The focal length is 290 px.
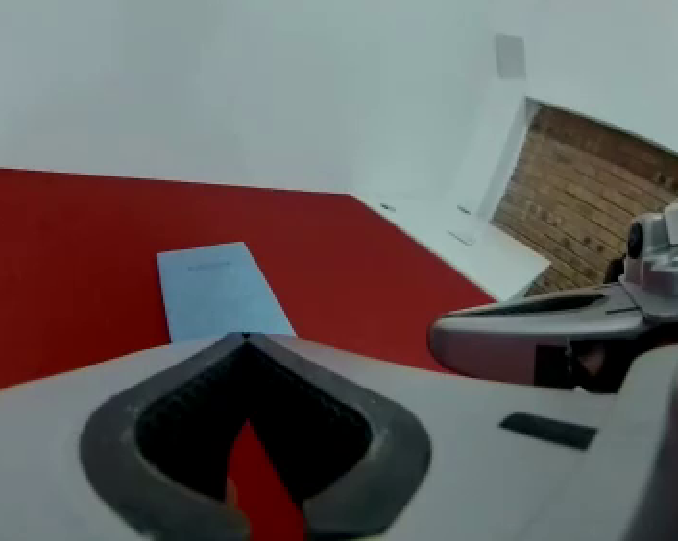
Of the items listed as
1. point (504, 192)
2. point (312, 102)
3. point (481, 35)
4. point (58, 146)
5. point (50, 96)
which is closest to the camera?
point (50, 96)

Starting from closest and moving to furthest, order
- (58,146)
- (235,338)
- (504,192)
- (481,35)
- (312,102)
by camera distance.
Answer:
1. (235,338)
2. (58,146)
3. (312,102)
4. (481,35)
5. (504,192)

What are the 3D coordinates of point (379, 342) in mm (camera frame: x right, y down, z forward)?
(65, 114, 487)

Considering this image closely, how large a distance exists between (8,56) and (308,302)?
0.781 meters

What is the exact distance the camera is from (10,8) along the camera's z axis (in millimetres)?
158

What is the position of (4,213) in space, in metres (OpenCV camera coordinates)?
(-0.561, -0.059, 0.280)

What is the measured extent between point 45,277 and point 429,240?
97.2cm

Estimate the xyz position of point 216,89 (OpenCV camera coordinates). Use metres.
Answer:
(-0.276, -0.432, 0.556)

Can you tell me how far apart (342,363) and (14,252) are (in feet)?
1.603

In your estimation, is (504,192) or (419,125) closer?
(419,125)

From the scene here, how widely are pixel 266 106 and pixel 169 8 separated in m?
0.349

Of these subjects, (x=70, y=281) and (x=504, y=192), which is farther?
(x=504, y=192)

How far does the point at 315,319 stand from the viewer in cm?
46.8

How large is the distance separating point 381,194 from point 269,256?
0.765 meters

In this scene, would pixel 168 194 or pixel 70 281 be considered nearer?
pixel 70 281

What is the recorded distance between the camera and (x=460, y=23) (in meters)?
0.918

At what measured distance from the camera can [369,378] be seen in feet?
0.267

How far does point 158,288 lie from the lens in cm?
36.5

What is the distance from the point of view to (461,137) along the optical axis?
1.342m

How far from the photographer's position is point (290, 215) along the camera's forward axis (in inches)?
29.00

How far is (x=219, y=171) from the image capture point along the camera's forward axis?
0.705 meters

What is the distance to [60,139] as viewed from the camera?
39.4 centimetres

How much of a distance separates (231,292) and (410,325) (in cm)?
32.2
